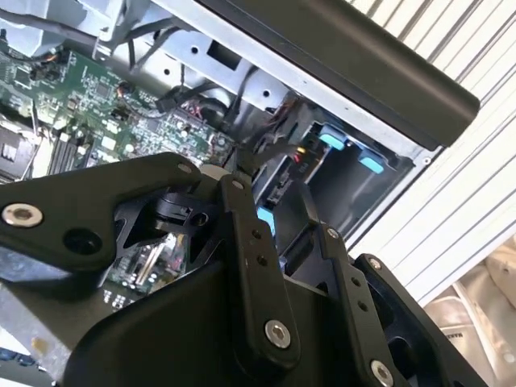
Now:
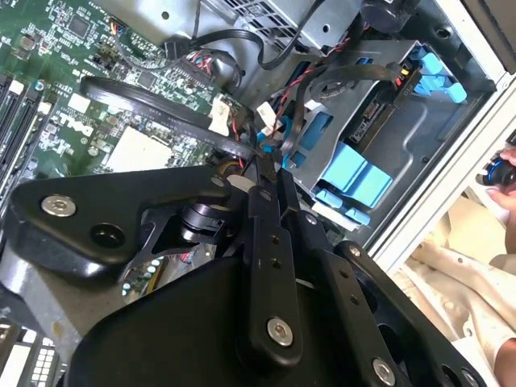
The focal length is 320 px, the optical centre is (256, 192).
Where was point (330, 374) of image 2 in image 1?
on the gripper
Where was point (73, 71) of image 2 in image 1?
[102, 121]
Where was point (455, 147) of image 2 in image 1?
[376, 217]
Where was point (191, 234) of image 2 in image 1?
moved
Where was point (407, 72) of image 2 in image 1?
[304, 150]
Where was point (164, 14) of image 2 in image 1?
[165, 71]
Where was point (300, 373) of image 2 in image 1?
on the gripper
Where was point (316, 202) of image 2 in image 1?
hidden
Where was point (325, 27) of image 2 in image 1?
[265, 91]
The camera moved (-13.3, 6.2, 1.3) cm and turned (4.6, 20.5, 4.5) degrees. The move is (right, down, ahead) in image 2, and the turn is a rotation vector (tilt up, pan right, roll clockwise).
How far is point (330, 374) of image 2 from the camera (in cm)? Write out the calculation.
Match in image 1: it moves with the camera, so can't triangulate
Depth by eye: about 6.7 cm
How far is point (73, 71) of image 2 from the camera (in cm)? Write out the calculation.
Match in image 1: (102, 121)
Lens distortion: small
Corrected for the turn = (102, 121) rotated by (-4.6, -20.5, -4.5) degrees = (-79, 152)
Disparity in x = -79 - 73 = -152 px
Pixels from centre = -79 - 256 = -335 px
Depth = (focal length * move right - pixels from centre * move ahead) / disparity = (320 * (-13.3) - (-335) * 1.3) / (-152) = (-4256 - (-435.5)) / (-152) = -3820.5 / (-152) = 25.1 cm
